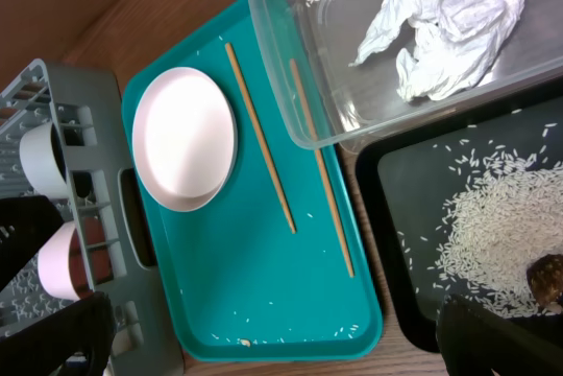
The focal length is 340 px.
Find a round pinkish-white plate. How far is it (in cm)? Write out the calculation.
Location: (184, 134)
Edge pixels: (184, 67), (184, 211)
Span in pixels = 211 - 67 = 144 px
Physical span ≈ 18.7 cm
Depth = focal length * physical span / span in pixels = 340 * 18.7 / 144 = 44.2 cm
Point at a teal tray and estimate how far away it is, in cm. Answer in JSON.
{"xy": [260, 286], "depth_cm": 41.6}
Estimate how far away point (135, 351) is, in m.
0.451
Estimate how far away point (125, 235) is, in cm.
48.1
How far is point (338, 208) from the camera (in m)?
0.355
